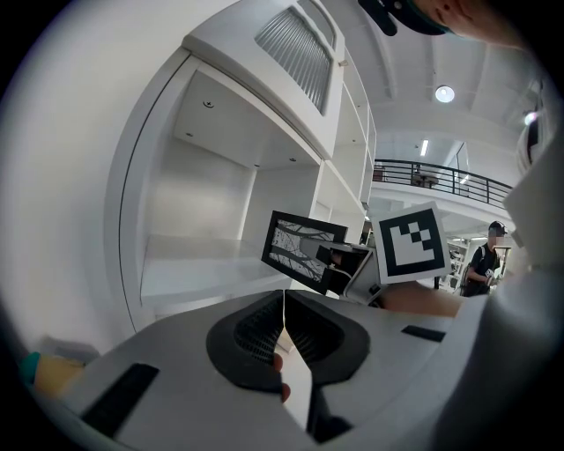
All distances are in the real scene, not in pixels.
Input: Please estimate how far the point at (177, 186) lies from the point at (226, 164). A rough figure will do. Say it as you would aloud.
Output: fourteen centimetres
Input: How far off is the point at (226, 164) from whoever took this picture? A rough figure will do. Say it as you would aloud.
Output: thirty-four centimetres
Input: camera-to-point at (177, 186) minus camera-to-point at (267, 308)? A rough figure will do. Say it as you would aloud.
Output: eighteen centimetres
